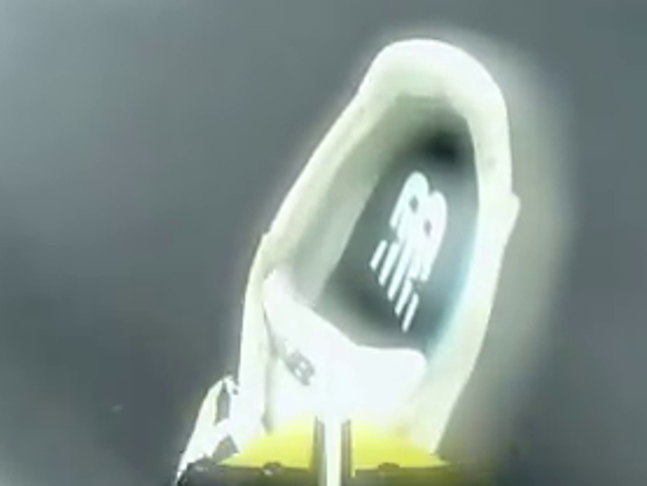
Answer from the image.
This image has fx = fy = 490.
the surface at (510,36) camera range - 25.7 cm.
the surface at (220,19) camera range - 29.0 cm.
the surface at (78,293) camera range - 26.9 cm.
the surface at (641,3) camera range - 24.7 cm.
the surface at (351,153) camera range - 17.4 cm.
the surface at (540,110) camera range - 24.5 cm.
